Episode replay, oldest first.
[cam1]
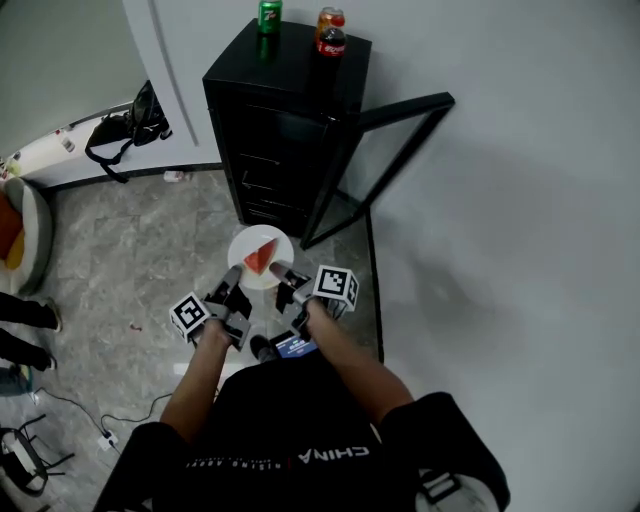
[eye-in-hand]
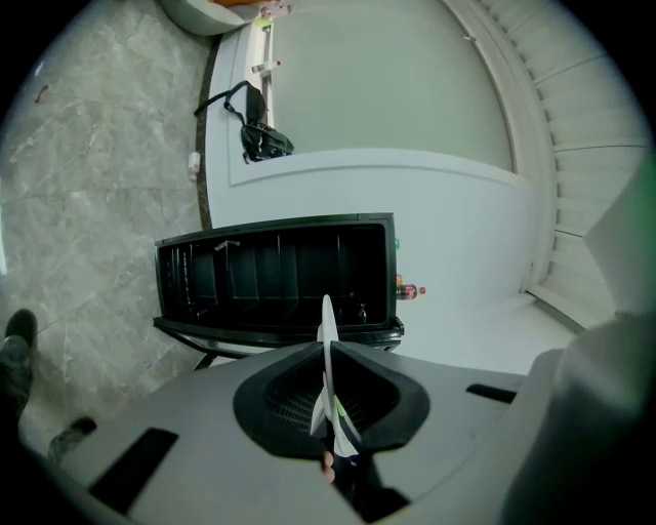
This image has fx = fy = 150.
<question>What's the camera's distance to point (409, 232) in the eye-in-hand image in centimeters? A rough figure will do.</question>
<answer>79</answer>
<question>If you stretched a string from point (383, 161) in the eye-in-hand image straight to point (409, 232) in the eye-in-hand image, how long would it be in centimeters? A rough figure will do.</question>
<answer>41</answer>
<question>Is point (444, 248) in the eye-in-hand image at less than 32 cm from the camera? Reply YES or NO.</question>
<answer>NO</answer>
